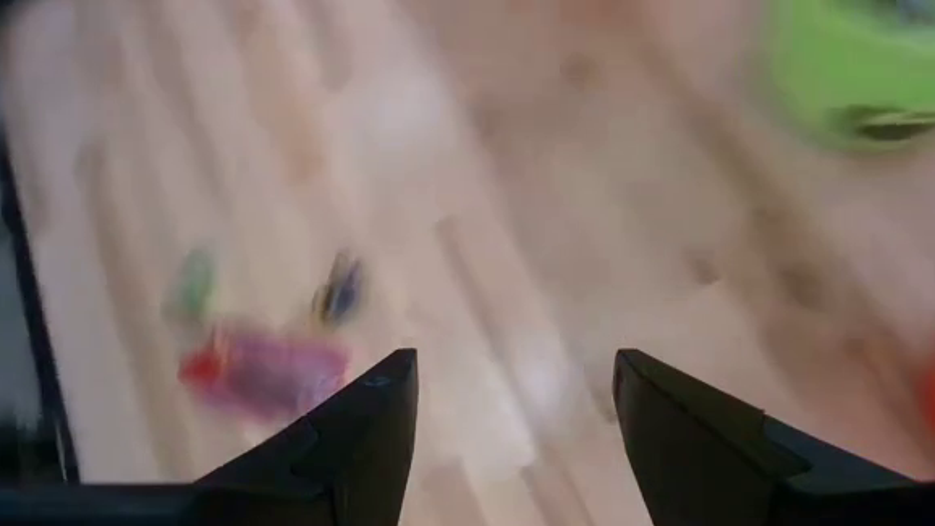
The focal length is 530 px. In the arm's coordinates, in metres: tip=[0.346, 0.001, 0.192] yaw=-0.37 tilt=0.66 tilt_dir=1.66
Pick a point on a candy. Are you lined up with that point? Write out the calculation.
Candy: at (272, 364)
Spot straight below the gripper: (614, 399)
Gap right in the image ≈ -0.221 m
Gap up in the image ≈ 0.023 m
Image right, in the arm's axes = (cos(yaw), sin(yaw)) = (cos(-0.37), sin(-0.37)) = (0.932, -0.362)
Image up, in the arm's axes = (-sin(yaw), cos(yaw)) = (0.362, 0.932)
Move = gap right × image right + gap up × image up = -0.221 × (0.932, -0.362) + 0.023 × (0.362, 0.932) = (-0.198, 0.101) m
Target = tip + move = (0.346, 0.001) + (-0.198, 0.101) = (0.148, 0.102) m
Length of the move = √((-0.198)² + 0.101²) = 0.222 m
Lined up (within 0.02 m)? 0.222 ≥ 0.02, so no
